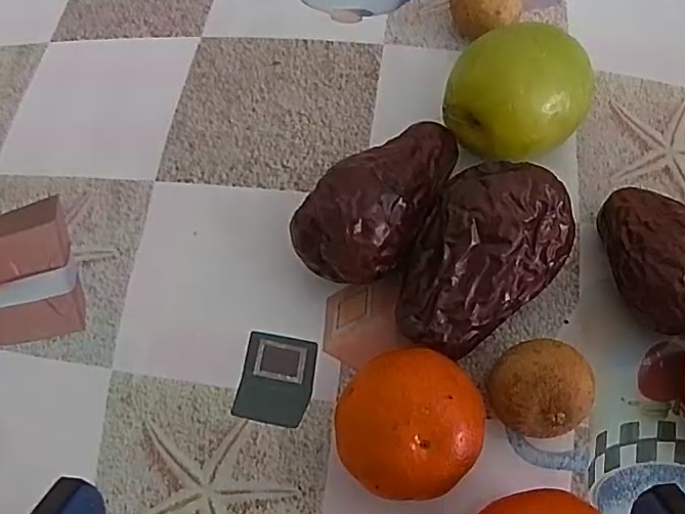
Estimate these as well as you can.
Shifting the green fruit at [518, 88] which way, right or left in the camera view, would widen the horizontal gap between it and the dark wrinkled fruit at [353, 227]?
=> Right.
If the green fruit at [518, 88] were knocked directly away from the dark wrinkled fruit at [353, 227], would it slide toward the right or left edge of the picture?
=> Right.
